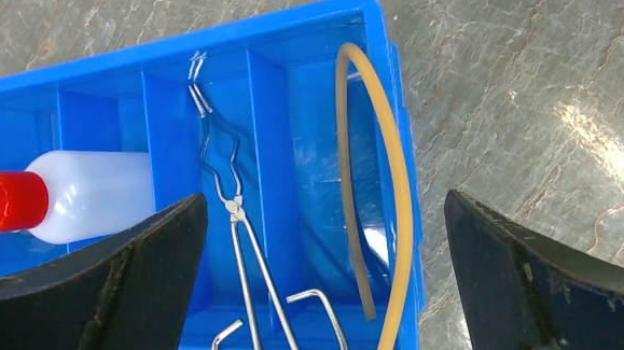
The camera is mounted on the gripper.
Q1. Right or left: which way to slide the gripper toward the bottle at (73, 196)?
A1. left

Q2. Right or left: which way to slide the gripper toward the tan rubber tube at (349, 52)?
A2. right

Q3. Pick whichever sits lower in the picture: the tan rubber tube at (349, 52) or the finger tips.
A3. the finger tips

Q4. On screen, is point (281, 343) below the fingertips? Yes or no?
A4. yes

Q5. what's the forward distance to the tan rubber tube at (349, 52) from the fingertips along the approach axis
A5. 10.4 centimeters

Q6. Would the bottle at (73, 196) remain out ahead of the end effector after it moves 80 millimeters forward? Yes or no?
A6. no

